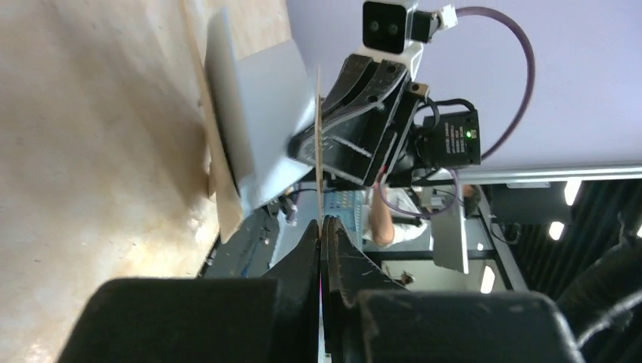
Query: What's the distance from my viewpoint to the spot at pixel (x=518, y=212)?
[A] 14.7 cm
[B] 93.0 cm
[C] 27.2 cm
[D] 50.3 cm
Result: [B]
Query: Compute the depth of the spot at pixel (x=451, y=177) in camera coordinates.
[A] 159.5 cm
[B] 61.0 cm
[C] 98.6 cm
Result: [B]
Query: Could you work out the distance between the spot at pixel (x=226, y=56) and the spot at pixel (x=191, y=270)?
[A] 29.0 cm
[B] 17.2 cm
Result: [B]
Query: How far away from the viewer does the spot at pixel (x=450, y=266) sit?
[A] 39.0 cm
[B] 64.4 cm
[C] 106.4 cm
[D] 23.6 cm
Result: [C]
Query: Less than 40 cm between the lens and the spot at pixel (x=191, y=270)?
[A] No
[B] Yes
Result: [B]
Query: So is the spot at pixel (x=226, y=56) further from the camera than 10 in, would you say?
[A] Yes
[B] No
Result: [B]
